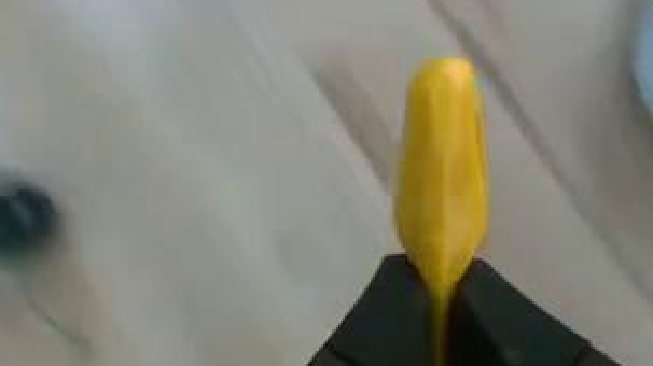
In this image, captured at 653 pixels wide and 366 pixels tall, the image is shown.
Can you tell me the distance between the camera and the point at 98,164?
0.721ft

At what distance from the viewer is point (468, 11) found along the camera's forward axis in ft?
0.695

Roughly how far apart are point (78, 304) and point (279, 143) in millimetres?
76

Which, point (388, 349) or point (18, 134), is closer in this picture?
point (388, 349)

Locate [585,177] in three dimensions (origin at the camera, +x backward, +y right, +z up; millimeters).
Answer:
(-199, 76, 2)

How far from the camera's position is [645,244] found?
0.637 feet

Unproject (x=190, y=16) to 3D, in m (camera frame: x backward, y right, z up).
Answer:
(-0.224, -0.042, 0.053)

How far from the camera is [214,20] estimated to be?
22.2cm

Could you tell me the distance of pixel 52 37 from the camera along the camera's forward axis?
0.229 metres

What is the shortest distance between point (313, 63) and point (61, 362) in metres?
0.115

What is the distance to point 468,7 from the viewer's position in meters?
0.212

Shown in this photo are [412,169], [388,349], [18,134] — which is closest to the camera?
[388,349]

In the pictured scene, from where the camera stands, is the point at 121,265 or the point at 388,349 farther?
the point at 121,265

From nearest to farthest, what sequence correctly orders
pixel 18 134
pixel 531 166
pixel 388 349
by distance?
pixel 388 349, pixel 531 166, pixel 18 134

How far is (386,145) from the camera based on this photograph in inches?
8.21

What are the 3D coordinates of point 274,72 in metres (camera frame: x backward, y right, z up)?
(-0.217, -0.015, 0.034)

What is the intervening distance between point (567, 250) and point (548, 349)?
0.432 feet

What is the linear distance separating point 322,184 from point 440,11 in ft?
0.211

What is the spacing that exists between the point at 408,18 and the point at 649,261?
0.332 feet

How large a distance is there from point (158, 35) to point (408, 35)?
0.257ft

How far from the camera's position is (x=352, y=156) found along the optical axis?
21.0cm

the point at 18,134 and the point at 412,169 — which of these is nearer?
the point at 412,169

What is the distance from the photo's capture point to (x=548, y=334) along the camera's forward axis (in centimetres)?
7.8
